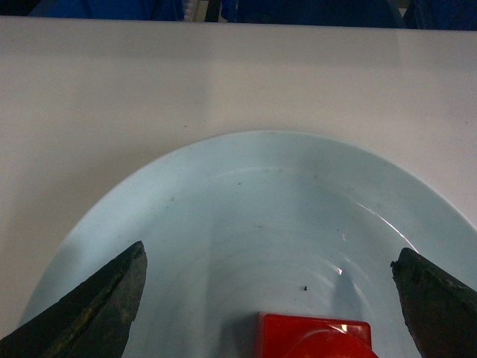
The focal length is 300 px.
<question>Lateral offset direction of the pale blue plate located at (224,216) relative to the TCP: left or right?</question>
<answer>Left.</answer>
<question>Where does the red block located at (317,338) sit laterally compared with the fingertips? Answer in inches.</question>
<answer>Right 0.6 in.</answer>
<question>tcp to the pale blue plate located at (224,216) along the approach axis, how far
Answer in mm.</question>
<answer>34 mm.</answer>
